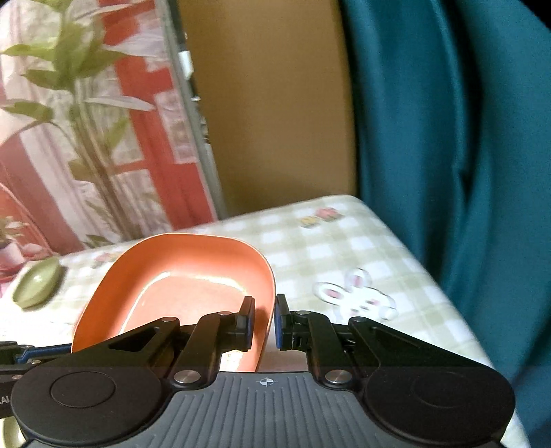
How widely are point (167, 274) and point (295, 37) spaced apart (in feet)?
1.48

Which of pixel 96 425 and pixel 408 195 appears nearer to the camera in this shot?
pixel 96 425

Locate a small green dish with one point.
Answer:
[36, 287]

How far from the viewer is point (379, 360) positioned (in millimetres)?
60

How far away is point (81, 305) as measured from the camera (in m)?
0.37

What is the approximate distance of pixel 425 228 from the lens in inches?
15.07

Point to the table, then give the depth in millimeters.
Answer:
(344, 248), 373 millimeters

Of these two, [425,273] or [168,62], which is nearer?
[425,273]

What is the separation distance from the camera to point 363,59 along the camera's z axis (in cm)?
33.9

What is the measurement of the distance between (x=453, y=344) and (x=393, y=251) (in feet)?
0.57

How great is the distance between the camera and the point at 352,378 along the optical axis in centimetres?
5.5

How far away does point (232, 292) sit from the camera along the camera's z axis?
0.580 feet

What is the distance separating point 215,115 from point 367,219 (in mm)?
358

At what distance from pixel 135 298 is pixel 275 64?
1.467ft

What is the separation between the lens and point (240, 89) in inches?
17.27

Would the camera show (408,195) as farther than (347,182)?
No

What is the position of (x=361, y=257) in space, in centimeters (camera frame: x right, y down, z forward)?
(14.1, 2.4, 35.1)

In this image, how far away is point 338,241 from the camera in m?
0.39

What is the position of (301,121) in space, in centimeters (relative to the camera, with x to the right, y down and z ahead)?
(7.6, -23.1, 46.2)
